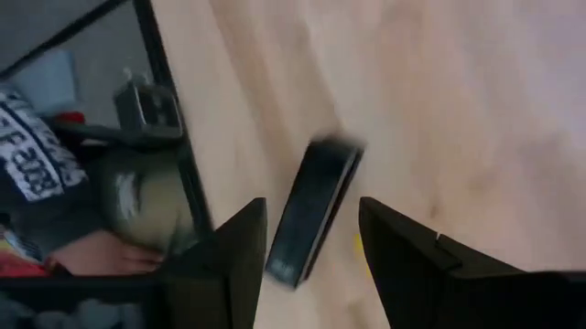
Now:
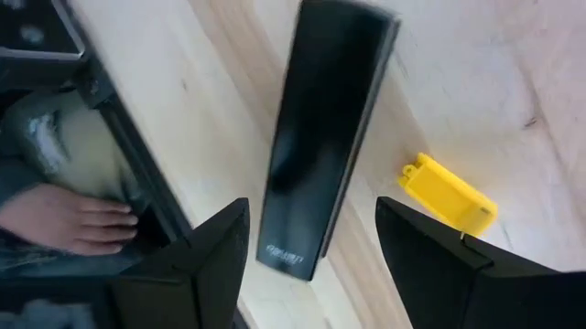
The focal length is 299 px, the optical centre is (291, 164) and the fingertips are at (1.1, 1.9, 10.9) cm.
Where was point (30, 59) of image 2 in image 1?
[158, 136]
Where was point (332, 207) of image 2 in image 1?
[315, 238]
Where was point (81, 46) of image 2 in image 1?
[181, 127]
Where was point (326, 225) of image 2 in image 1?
[309, 249]
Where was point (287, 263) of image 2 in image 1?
[283, 276]
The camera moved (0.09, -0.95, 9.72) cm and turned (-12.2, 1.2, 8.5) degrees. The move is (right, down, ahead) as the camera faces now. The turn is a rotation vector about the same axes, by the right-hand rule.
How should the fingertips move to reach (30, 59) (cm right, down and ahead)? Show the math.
Same point in image 1: (158, 136)
Lens distortion: small
Corrected for the turn = (158, 136) rotated by (12.2, -1.2, -8.5) degrees = (138, 91)
Disparity in x = 138 - 30 = 108 px
Pixels from centre = 138 - 291 = -153 px
Depth = (focal length × move right - pixels from centre × move ahead) / disparity = (299 × 0.09 - (-153) × 9.72) / 108 = (26.91 - (-1487.16)) / 108 = 1514.07 / 108 = 14.0 cm
Right of the camera ≈ -12.4 cm
Down from the camera ≈ -5.0 cm
From the fingertips = (right, down, depth) - fingertips = (-12.4, -5.0, 14.0) - (1.1, 1.9, 10.9) = (-13.5, -6.9, 3.1) cm
If I closed now, would that point be between the fingertips? no
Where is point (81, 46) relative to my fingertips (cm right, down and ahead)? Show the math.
Same point in image 1: (181, 127)
Lens distortion: small
Corrected for the turn = (181, 127) rotated by (12.2, -1.2, -8.5) degrees = (159, 78)
Disparity in x = 159 - 81 = 78 px
Pixels from centre = 159 - 291 = -132 px
Depth = (focal length × move right - pixels from centre × move ahead) / disparity = (299 × 0.09 - (-132) × 9.72) / 78 = (26.91 - (-1283.04)) / 78 = 1309.95 / 78 = 16.8 cm
Right of the camera ≈ -12.0 cm
Down from the camera ≈ -6.8 cm
From the fingertips = (right, down, depth) - fingertips = (-12.0, -6.8, 16.8) - (1.1, 1.9, 10.9) = (-13.1, -8.7, 5.9) cm
If I closed now, would that point be between the fingertips? no
